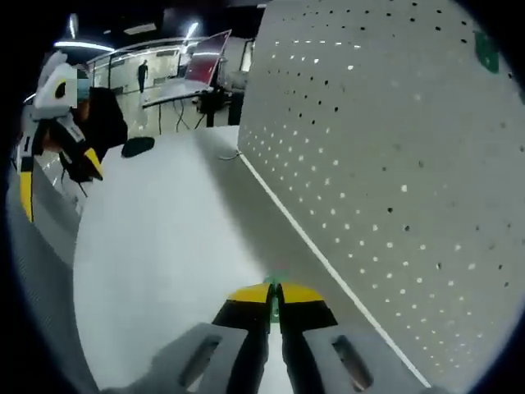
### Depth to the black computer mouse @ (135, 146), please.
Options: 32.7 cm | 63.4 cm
32.7 cm

